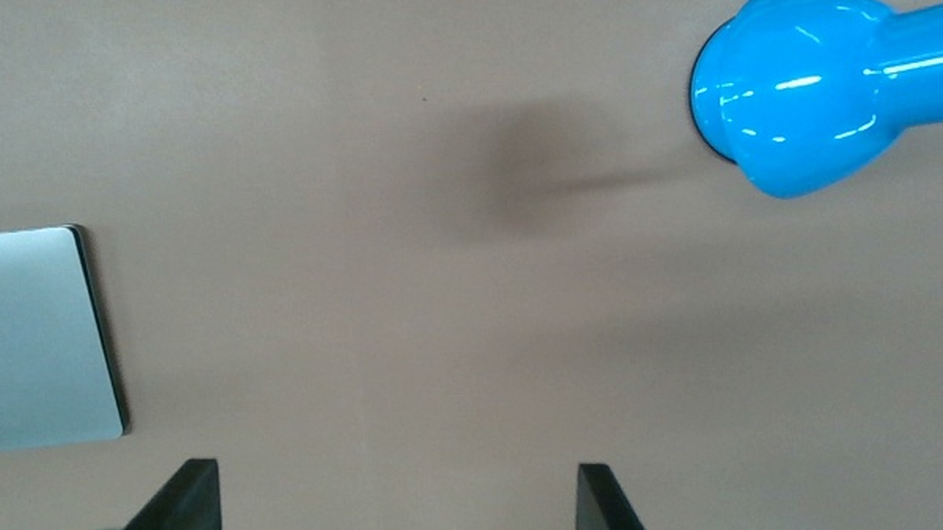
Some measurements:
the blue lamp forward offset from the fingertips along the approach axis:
6.4 inches.
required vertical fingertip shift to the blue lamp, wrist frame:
Up 5.2 inches.
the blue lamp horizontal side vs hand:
Right.
